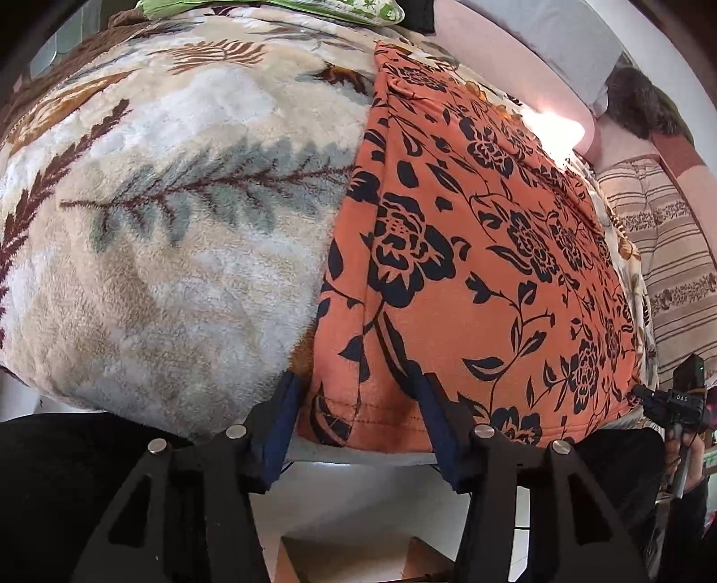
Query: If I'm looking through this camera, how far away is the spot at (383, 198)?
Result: Depth: 147 mm.
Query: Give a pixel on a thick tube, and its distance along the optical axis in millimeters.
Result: I'd need a view that shows the thick tube, and this one doesn't.
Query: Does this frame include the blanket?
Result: Yep.
